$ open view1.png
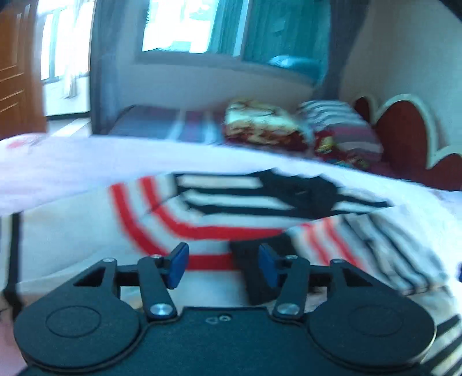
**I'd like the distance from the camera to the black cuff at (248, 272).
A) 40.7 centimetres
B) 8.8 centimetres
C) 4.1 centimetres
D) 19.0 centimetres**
D

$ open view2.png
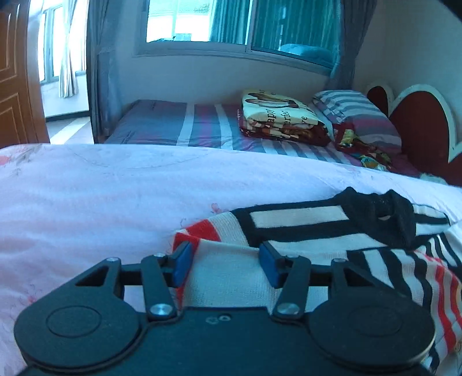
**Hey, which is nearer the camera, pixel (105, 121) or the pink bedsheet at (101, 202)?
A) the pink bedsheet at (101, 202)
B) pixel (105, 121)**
A

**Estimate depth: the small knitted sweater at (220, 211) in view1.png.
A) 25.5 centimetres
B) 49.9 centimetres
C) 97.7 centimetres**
A

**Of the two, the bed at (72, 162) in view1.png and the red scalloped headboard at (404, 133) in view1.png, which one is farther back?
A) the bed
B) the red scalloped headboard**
B

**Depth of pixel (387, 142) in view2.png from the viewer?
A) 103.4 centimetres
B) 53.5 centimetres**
A

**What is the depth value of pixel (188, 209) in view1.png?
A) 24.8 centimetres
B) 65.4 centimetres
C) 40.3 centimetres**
A

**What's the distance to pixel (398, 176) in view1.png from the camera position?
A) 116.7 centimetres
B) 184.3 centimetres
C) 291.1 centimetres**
A

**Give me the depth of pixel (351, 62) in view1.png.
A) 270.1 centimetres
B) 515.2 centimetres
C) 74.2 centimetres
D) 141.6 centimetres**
D

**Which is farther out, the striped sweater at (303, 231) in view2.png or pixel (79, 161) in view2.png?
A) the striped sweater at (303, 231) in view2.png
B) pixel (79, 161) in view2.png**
B

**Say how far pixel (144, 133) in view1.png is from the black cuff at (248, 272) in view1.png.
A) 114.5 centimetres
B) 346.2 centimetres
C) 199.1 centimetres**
A

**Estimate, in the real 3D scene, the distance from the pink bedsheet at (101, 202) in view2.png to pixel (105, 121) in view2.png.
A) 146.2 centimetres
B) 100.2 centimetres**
A

